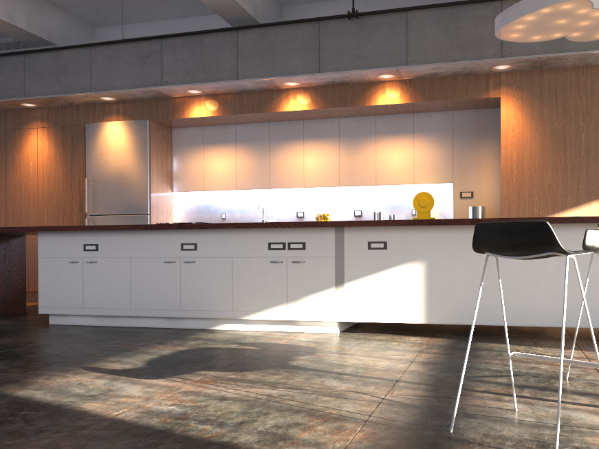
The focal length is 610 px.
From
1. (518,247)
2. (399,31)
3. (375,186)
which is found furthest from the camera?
(375,186)

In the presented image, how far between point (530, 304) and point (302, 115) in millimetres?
4171

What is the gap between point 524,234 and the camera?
219cm

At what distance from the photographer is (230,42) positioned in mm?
7360

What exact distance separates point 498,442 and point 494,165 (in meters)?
5.60

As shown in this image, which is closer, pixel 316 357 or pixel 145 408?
pixel 145 408

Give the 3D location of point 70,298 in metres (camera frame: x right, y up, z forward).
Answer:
(-2.20, -0.71, 6.01)

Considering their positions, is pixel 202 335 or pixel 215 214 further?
pixel 215 214

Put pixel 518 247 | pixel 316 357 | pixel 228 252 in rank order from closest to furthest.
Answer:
pixel 518 247, pixel 316 357, pixel 228 252

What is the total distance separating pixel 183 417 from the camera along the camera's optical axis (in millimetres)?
2650

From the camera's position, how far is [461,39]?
6.50 metres

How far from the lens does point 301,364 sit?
12.5ft

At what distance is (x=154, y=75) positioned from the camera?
767cm

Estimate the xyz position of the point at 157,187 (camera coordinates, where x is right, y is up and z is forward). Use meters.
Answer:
(-1.90, 0.49, 8.35)

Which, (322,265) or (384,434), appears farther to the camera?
(322,265)

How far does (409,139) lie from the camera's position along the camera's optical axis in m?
7.68

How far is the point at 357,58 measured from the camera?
22.5 ft

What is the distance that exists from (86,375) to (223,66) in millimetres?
4682

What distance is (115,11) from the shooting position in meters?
8.57

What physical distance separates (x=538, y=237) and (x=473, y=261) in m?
2.72

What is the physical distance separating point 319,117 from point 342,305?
3496 millimetres

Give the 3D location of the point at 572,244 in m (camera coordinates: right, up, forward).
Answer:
(2.11, -0.15, 4.58)

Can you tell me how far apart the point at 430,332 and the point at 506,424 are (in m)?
2.76
